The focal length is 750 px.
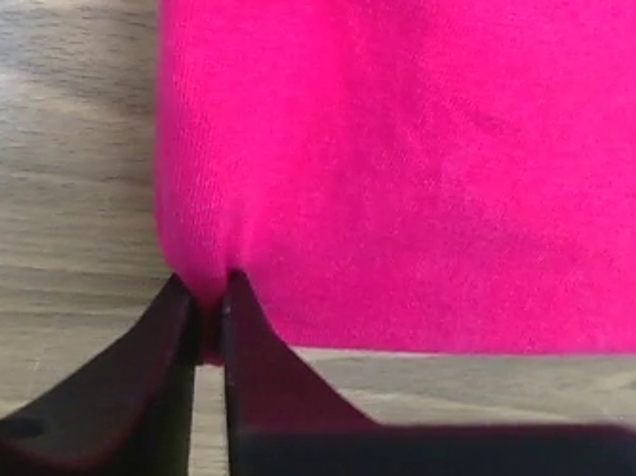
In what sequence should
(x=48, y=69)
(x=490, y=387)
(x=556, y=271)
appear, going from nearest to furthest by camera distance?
(x=48, y=69)
(x=556, y=271)
(x=490, y=387)

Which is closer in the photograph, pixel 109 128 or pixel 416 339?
pixel 109 128

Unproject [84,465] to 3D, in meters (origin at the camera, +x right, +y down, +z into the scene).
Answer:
(-0.014, 0.014, 0.045)

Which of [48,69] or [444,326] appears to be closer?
[48,69]

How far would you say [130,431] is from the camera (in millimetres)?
71

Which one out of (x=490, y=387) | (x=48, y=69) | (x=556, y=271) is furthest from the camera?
(x=490, y=387)

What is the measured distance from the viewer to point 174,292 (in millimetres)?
129

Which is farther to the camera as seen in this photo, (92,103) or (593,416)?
(593,416)

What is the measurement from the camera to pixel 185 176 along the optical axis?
0.134m

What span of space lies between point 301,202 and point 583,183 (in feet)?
0.189

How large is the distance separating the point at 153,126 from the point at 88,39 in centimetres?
2.0

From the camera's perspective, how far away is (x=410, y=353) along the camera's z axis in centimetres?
17.6

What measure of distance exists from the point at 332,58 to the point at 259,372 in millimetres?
62

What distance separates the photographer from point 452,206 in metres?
0.148

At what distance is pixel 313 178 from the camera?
14.1cm

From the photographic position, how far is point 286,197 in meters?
0.141

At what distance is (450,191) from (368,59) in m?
0.031

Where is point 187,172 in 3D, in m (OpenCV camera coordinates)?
(-0.024, -0.012, 0.133)

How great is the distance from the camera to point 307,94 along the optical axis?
133mm

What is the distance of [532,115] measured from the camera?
5.67 inches

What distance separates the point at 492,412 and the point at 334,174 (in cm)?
8.5

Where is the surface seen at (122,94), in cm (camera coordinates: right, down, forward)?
(-3.5, -2.6, 12.8)
